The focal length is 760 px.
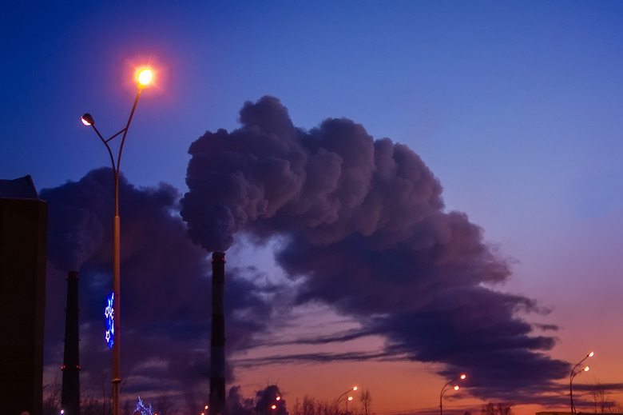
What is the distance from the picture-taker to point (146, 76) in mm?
18500

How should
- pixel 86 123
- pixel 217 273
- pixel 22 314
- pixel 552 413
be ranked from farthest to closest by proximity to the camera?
pixel 217 273 > pixel 552 413 > pixel 22 314 > pixel 86 123

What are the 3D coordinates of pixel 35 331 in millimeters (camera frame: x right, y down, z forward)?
(-8850, 3970, 24344)

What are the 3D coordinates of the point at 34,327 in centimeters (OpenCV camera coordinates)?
(-889, 385, 2438)

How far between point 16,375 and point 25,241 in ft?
14.1

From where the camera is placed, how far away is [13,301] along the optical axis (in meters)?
24.3

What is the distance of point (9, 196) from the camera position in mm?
25344

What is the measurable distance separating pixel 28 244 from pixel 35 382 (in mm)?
4454

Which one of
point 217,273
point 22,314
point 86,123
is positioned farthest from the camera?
point 217,273

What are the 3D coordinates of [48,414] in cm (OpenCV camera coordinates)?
(-2670, 2098, 7700)

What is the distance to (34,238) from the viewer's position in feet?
82.0

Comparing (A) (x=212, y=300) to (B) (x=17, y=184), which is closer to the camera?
(B) (x=17, y=184)

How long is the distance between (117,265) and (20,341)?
646 cm

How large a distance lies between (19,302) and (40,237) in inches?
87.0

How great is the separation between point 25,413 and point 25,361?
32.3ft

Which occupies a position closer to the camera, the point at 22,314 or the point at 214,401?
the point at 22,314

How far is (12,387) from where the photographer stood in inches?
938

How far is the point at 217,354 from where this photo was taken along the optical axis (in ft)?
206

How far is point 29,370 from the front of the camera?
78.8ft

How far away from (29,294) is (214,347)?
128 ft

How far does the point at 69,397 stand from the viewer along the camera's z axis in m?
63.3

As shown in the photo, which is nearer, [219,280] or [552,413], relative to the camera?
[552,413]

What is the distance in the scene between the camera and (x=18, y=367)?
24.0m
